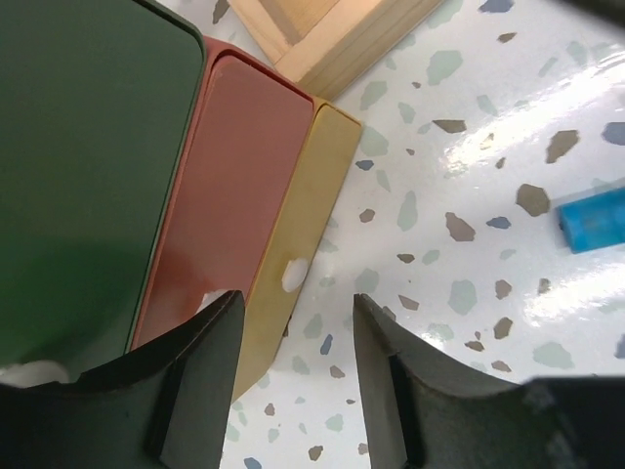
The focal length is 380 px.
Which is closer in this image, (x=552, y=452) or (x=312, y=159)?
(x=552, y=452)

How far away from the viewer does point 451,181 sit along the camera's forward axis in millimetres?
219

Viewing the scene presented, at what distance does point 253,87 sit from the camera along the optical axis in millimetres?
119

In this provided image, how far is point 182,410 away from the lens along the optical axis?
0.079 meters

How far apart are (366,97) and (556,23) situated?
0.337 feet

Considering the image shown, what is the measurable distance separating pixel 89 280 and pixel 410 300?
0.186 metres

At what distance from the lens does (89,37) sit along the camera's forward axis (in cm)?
6.8

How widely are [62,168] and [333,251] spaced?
19.0cm

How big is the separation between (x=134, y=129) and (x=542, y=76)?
0.664 feet

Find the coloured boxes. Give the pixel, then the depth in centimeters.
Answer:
(234, 186), 13.1 centimeters

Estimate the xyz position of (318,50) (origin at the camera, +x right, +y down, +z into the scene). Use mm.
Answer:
(0, -93, 187)

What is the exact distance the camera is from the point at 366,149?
0.775ft

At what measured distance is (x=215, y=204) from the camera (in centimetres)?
12.5

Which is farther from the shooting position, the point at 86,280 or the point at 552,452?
the point at 86,280

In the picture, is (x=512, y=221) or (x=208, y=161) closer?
(x=208, y=161)

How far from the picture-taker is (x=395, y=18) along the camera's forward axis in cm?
19.3

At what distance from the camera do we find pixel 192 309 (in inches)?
5.56

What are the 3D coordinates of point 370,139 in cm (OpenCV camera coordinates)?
(3.2, -6.1, 23.4)
